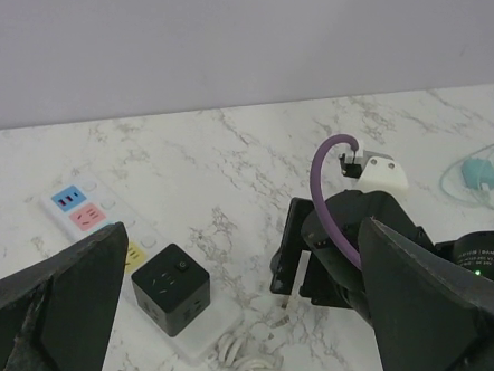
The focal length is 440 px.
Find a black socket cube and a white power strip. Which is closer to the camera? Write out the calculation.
Black socket cube: pixel (170, 291), depth ≈ 42.7 cm
White power strip: pixel (89, 212), depth ≈ 55.8 cm
Comparison: 42.7 < 55.8
Closer to the camera: black socket cube
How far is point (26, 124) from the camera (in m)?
0.703
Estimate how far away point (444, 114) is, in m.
0.810
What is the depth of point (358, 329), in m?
0.509
